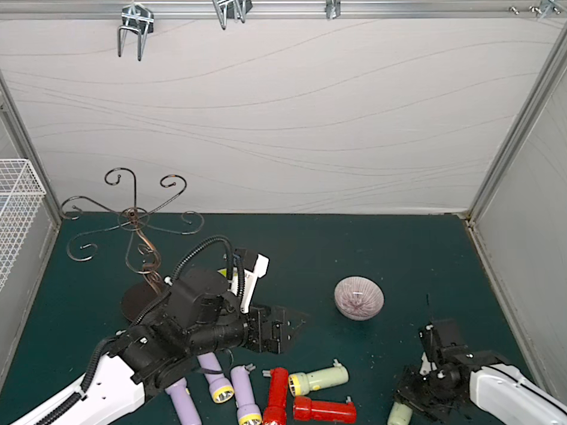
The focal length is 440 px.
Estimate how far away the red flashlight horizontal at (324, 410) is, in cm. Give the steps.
Physical size ≈ 12.3 cm
Edge pixels: (294, 406), (354, 415)
Apparent size = √((354 - 294)² + (415 - 406)²) = 61 px
Depth = focal length · physical size / apparent size = 440 · 12.3 / 61 = 88.7 cm
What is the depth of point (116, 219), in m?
0.789
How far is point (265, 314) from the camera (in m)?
0.622
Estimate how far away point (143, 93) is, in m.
0.987
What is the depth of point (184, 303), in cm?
53.7
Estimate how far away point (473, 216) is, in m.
1.252
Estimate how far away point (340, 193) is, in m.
1.224
